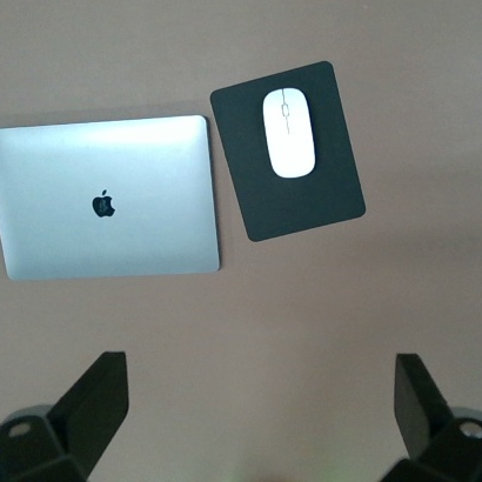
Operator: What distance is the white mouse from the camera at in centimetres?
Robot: About 57.2cm
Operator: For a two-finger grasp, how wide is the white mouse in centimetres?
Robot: About 5.6cm
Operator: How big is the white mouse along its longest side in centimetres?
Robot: About 11.3cm
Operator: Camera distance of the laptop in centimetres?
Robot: About 61.4cm
